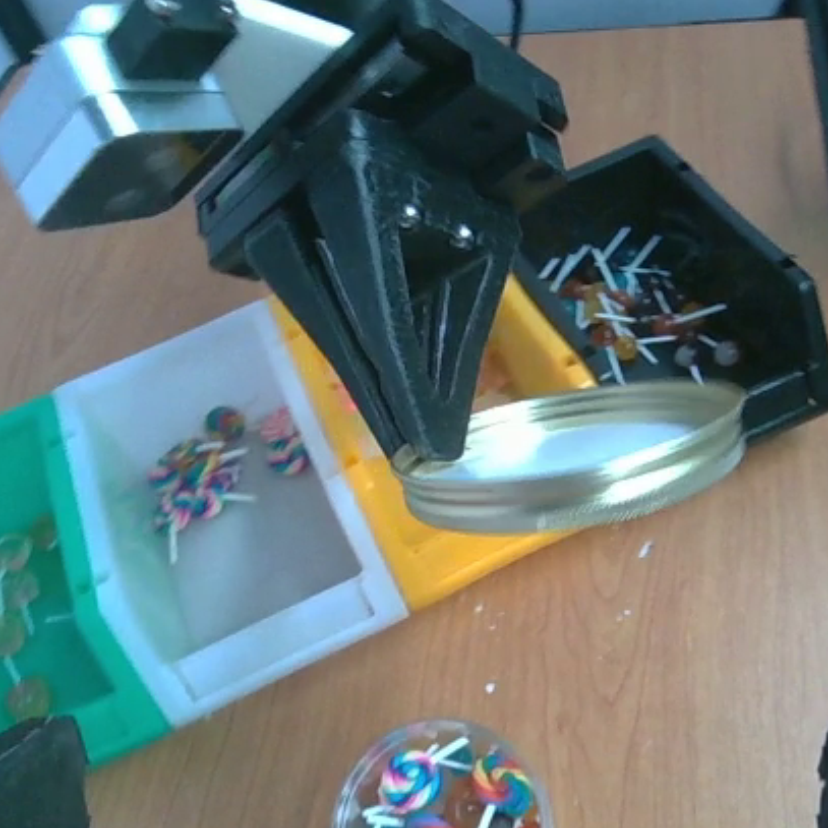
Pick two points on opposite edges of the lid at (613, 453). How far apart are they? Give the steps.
Physical size ≈ 7.8 cm
Edges: (403, 488), (742, 432)
Size in the image = √((742 − 403)² + (488 − 432)²) = 344 px
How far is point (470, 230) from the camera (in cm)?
21.9
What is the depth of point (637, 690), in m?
0.37
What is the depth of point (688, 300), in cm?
47.2
